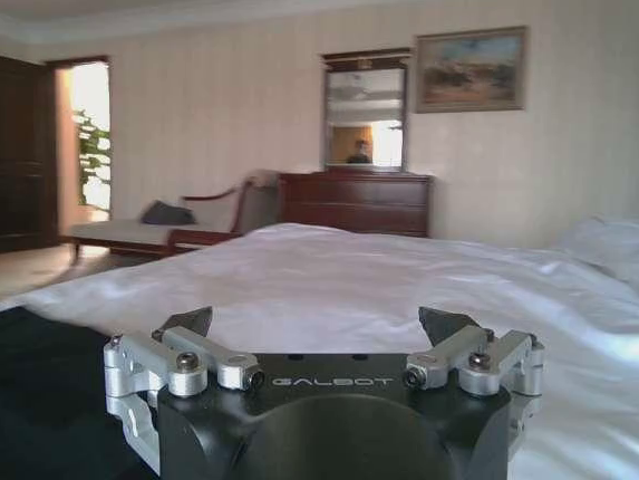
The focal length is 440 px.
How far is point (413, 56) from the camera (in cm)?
347.8
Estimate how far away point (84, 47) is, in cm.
462.6
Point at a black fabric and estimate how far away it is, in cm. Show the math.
Position in the image: (161, 212)
Endpoints: (144, 211), (193, 215)
Span in the image = sqrt((193 - 144)^2 + (215 - 211)^2) = 49 px
Physical span: about 45.5 cm
Depth = focal length * physical span / span in the image = 440 * 45.5 / 49 = 408.6 cm
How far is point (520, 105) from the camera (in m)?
3.242
